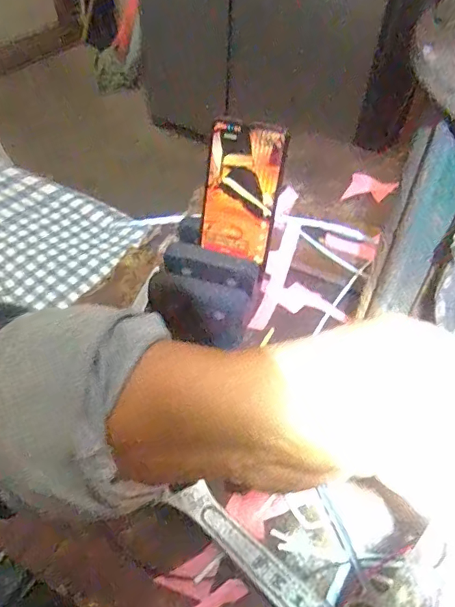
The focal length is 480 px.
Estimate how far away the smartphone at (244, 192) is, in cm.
50.4
